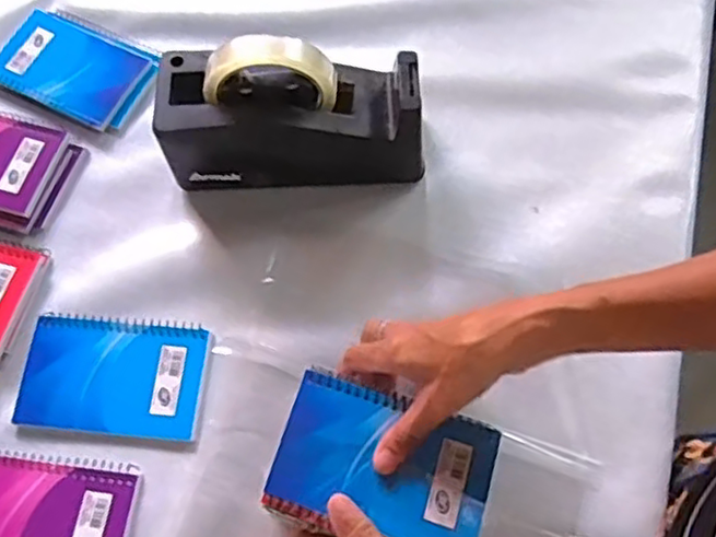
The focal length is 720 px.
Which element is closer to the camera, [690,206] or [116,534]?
[116,534]

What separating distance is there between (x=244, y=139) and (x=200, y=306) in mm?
132

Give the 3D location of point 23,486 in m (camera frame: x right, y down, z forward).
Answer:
(-0.230, 0.149, 0.497)

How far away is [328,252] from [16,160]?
0.895 ft

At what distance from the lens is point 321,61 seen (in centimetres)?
51.0

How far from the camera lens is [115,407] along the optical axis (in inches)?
20.51

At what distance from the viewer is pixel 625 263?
56.0cm

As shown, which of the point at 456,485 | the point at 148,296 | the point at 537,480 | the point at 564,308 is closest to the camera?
the point at 564,308

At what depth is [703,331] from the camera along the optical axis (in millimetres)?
390

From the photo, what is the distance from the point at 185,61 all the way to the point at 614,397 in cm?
40.2

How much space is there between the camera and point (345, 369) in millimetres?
490

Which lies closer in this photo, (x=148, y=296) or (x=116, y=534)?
(x=116, y=534)

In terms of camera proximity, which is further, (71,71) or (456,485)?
(71,71)

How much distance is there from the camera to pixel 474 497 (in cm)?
44.8

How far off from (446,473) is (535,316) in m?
0.119

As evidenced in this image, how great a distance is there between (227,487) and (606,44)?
499 millimetres

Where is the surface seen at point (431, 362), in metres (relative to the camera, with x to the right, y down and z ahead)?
(0.043, 0.055, 0.426)

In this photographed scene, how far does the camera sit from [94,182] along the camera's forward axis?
0.603m

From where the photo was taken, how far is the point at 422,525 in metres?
0.440

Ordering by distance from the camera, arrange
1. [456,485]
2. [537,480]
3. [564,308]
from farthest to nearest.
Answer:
[537,480]
[456,485]
[564,308]

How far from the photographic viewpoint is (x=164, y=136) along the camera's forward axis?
522 mm

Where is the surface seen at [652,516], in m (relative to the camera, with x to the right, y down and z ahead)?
(0.193, 0.163, 0.490)

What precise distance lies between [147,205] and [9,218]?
110 mm
